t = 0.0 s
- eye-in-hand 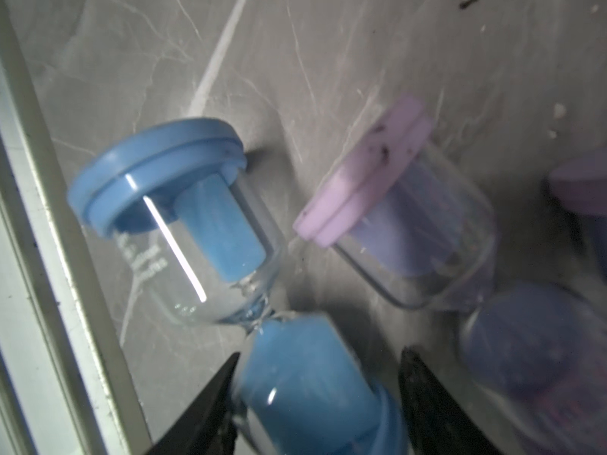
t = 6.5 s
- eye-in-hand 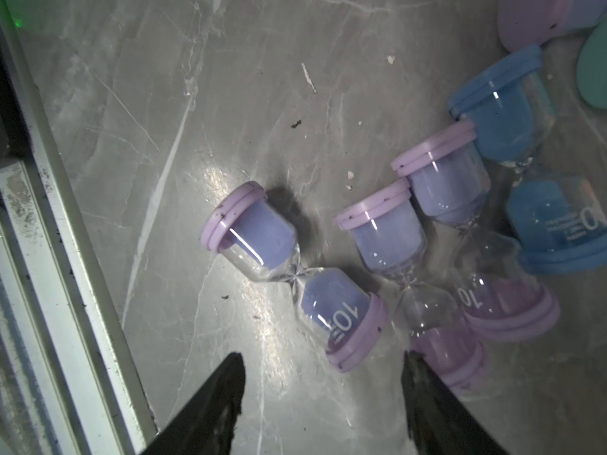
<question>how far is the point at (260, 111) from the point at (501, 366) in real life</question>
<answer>about 21.4 cm</answer>
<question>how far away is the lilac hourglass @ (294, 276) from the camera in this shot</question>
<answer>about 16.3 cm</answer>
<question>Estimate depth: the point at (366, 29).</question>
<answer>about 15.5 cm</answer>
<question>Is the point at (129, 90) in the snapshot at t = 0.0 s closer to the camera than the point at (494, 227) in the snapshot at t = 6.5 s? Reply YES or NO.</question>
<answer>YES</answer>
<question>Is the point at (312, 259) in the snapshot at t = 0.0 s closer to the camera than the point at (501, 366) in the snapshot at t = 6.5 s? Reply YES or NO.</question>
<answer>YES</answer>
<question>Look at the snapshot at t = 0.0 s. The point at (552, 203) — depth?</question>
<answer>about 8.5 cm</answer>
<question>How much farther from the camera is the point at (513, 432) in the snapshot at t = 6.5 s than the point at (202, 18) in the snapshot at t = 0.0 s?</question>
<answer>7.3 cm</answer>
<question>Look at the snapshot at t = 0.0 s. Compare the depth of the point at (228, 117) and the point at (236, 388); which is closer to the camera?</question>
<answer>the point at (236, 388)</answer>
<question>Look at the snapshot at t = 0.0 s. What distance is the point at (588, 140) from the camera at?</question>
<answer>about 8.2 cm</answer>
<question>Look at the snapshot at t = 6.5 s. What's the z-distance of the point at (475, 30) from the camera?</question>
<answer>about 14.9 cm</answer>
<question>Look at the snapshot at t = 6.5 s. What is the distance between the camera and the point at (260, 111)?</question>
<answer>about 16.3 cm</answer>
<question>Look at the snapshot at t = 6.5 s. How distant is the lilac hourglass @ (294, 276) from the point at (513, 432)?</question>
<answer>about 16.7 cm</answer>
